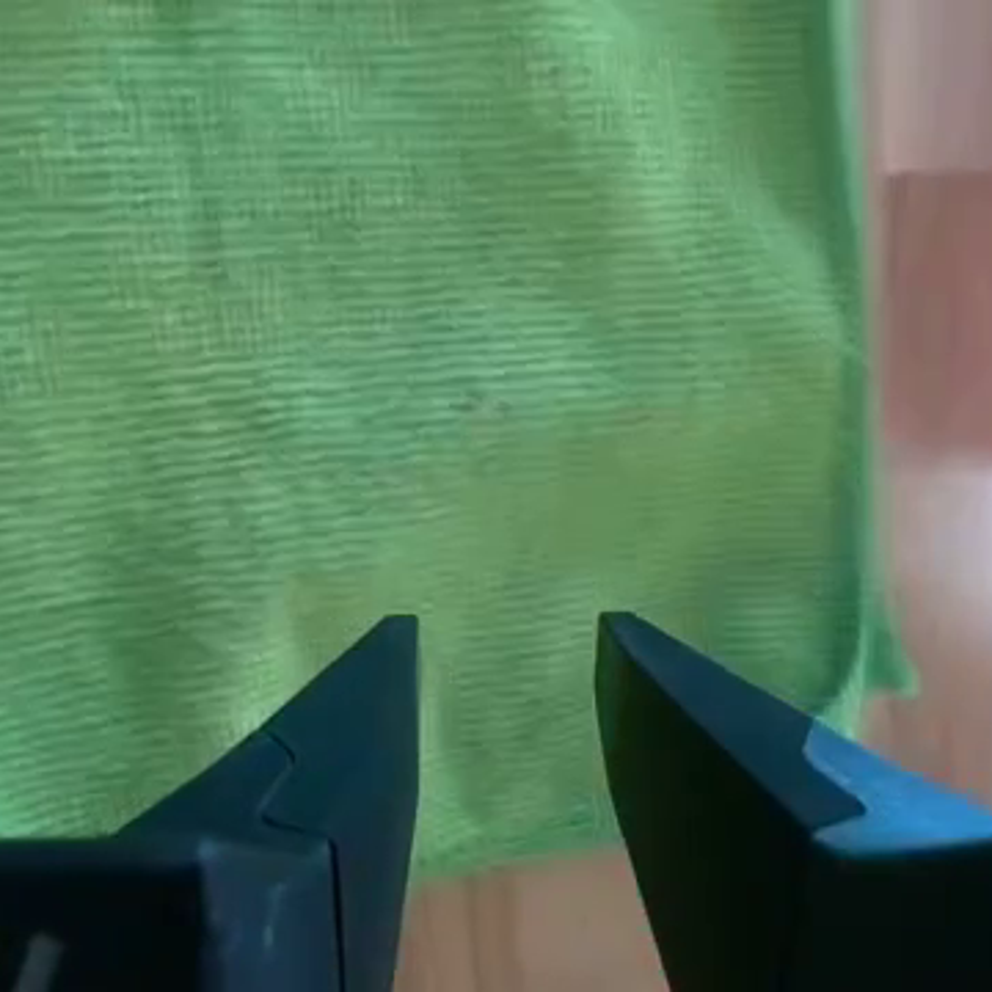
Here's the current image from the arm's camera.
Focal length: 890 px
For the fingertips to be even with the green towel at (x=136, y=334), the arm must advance 3.2 cm.
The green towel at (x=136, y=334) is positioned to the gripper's left.
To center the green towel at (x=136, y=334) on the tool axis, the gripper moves 5.2 cm left and 3.3 cm up.
